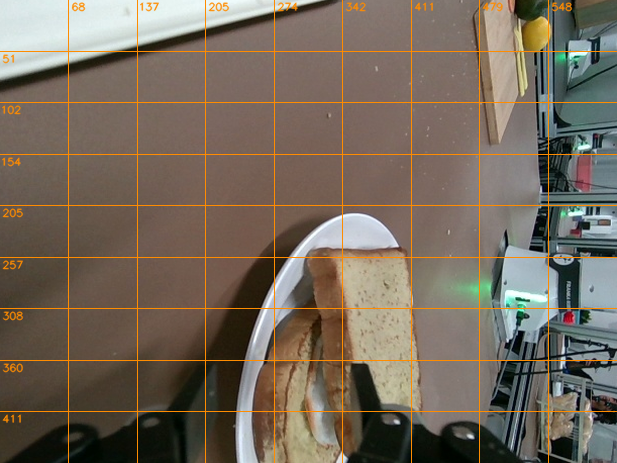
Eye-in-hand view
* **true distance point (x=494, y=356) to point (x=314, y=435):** 0.729 meters
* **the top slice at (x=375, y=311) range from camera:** 0.262 meters
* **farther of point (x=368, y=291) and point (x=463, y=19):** Point (x=463, y=19)
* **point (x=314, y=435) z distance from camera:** 0.244 meters
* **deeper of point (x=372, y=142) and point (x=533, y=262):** Point (x=533, y=262)
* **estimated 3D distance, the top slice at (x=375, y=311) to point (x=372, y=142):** 0.175 meters
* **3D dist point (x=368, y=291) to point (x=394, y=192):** 0.178 meters
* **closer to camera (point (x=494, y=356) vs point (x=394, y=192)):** Point (x=394, y=192)
